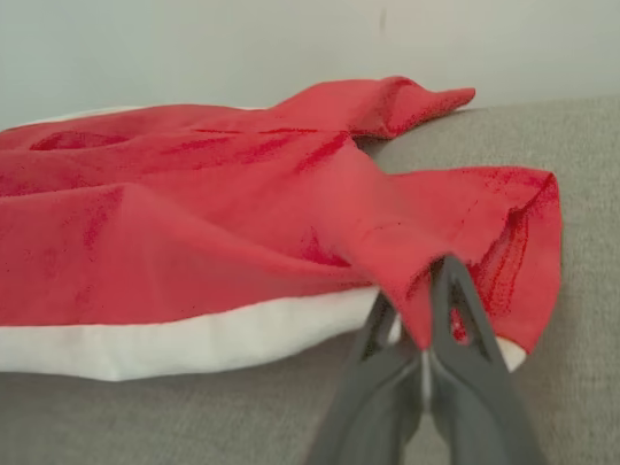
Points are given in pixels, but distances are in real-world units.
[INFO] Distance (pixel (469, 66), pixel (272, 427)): 32.6 centimeters
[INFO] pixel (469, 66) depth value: 41.4 centimeters
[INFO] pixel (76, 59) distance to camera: 57.7 centimeters
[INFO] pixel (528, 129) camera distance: 26.2 centimeters
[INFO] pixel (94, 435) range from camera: 20.8 centimeters
